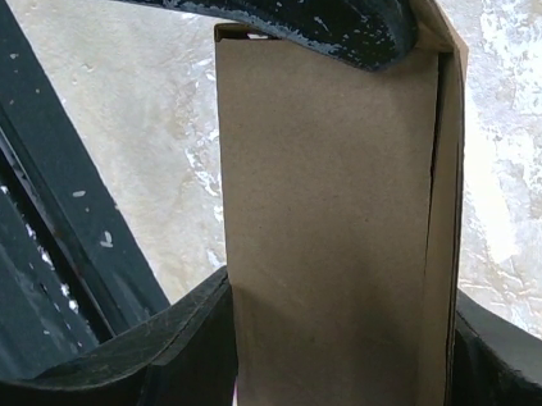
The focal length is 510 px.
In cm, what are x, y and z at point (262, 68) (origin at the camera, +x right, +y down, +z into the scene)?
(-0.2, -2.8, 10.8)

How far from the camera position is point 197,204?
0.752ft

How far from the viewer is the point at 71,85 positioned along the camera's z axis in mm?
223

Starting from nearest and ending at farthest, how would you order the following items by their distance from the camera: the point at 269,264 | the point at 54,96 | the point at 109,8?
the point at 269,264 < the point at 109,8 < the point at 54,96

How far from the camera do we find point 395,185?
10.6 centimetres

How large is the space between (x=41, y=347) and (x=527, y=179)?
0.240 metres

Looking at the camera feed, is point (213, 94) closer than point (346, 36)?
No

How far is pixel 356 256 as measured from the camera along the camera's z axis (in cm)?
11.3

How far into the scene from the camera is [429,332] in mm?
107

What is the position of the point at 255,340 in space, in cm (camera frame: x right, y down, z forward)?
(-0.4, 3.4, 12.7)

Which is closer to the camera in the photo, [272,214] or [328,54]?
[328,54]

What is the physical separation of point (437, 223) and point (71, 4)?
180 mm

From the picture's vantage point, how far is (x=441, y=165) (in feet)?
0.334

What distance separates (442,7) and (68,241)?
19.6 cm

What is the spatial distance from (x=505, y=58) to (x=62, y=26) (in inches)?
7.08

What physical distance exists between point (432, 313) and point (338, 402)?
0.035 m

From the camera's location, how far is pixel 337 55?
9.0 cm

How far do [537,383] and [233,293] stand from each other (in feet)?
0.262

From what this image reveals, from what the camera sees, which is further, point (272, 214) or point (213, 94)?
point (213, 94)

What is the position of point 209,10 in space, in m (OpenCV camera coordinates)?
(-0.010, -0.031, 0.083)

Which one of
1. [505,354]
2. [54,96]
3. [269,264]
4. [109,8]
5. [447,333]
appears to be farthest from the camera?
[54,96]

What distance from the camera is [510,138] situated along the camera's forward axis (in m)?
0.200

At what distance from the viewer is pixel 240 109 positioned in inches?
4.41
